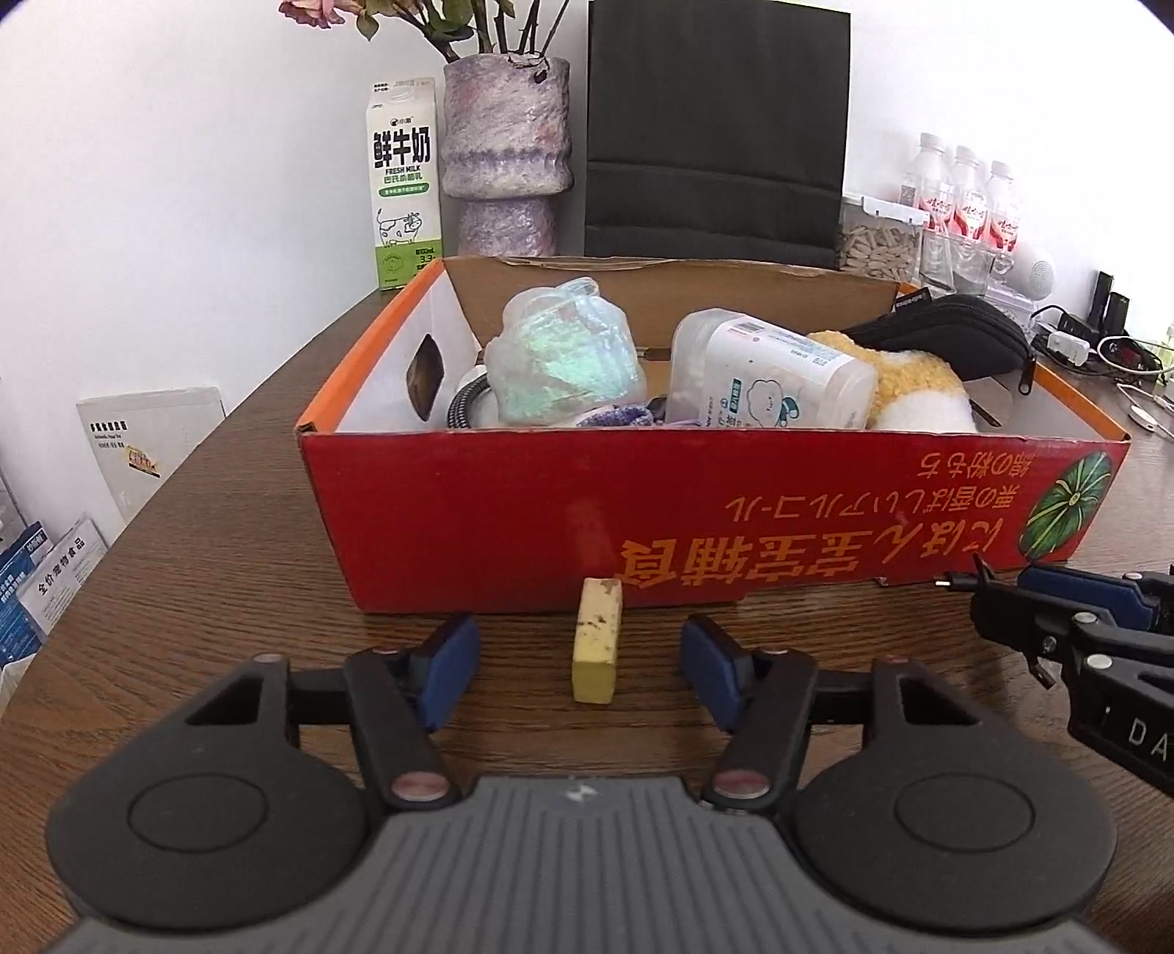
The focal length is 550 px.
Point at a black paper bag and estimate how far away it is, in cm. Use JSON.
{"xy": [715, 132], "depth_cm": 42.7}
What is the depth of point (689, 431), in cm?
13.4
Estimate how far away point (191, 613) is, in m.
0.170
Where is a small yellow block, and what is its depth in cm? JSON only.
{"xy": [596, 646], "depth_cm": 14.2}
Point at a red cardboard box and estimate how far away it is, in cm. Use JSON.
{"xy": [660, 505], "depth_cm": 14.9}
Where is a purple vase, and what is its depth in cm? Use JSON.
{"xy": [507, 147], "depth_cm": 42.9}
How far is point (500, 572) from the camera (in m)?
0.162
